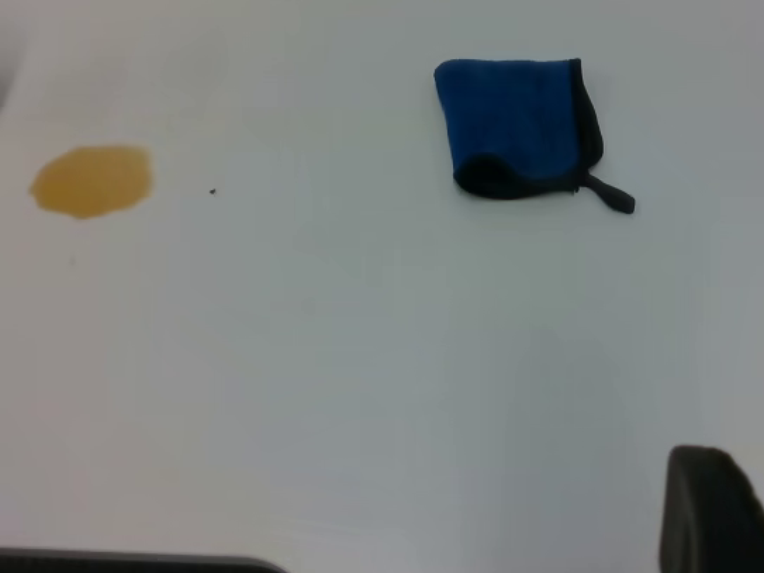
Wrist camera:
I'd like to know the width of the stain at (x=92, y=180). Answer: 0.081 metres
How far is the stain at (x=92, y=180) to the blue rag at (x=524, y=131)? Answer: 0.302 metres
